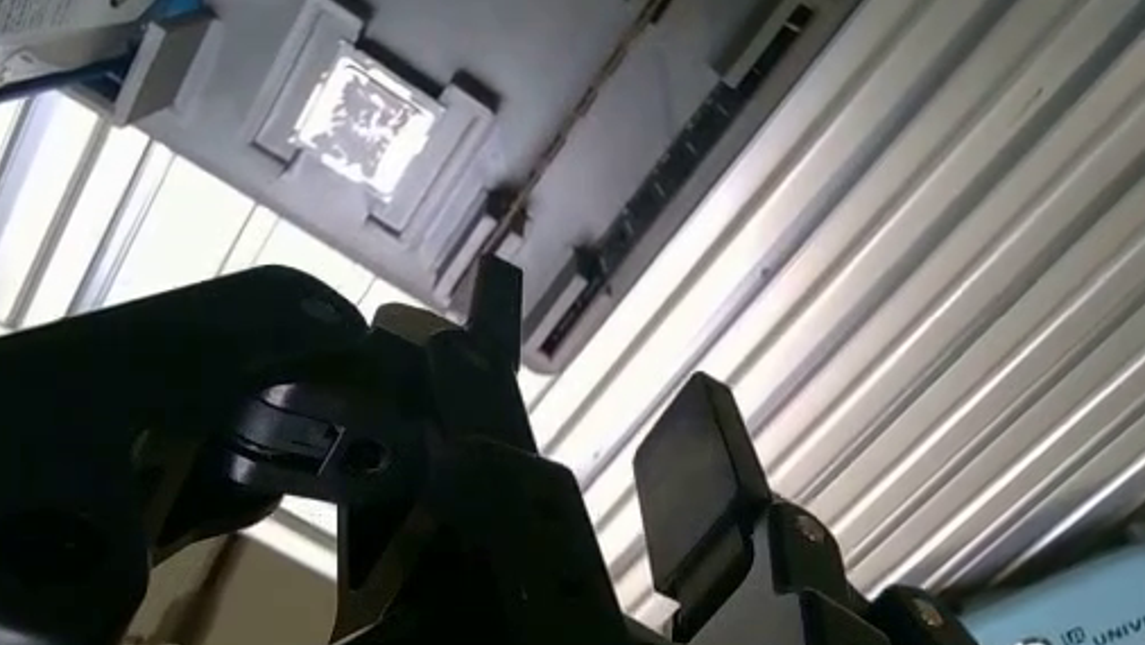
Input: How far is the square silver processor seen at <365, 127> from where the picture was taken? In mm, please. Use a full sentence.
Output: The square silver processor seen at <365, 127> has a depth from the camera of 280 mm.
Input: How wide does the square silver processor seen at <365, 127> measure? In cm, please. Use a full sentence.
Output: To fit around the square silver processor seen at <365, 127>, the fingers should spread 3.7 cm.
